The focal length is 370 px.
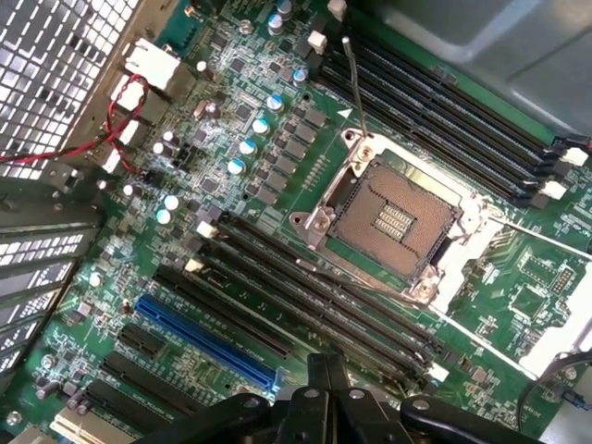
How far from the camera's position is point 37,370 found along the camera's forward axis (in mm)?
219

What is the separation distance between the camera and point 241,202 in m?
0.211

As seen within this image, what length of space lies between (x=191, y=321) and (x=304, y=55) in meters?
0.165

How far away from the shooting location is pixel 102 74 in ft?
0.568

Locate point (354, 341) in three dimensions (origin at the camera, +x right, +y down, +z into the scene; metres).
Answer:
(0.035, 0.067, 0.212)

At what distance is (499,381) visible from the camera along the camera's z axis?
21.3 cm

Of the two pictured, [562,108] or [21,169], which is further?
[562,108]

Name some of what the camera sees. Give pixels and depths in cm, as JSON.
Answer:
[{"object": "empty CPU socket", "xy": [393, 216], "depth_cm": 21.0}]

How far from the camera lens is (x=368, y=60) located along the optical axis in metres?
0.202

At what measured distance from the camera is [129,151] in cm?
20.4

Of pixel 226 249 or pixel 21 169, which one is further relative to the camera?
pixel 226 249

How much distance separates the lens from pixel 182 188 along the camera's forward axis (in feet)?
0.694

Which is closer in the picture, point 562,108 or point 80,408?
point 562,108

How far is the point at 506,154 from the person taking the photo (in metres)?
0.202

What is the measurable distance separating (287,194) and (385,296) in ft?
0.270

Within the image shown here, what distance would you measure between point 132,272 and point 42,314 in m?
0.056

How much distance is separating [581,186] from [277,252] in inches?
6.99

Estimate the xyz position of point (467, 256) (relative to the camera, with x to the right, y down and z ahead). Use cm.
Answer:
(9.5, 1.7, 19.9)
